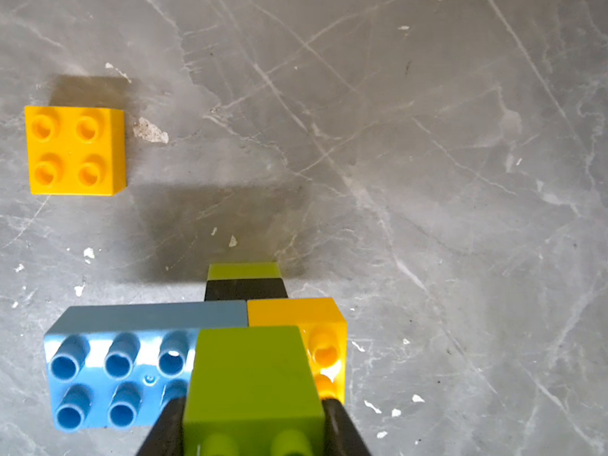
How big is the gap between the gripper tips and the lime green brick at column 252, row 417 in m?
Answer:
0.021 m
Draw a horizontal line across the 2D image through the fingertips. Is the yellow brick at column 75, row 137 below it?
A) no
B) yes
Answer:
A)
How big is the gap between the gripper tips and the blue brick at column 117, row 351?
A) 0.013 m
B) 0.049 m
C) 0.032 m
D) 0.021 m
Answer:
B)
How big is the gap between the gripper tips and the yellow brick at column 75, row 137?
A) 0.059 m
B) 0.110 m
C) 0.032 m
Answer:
B)
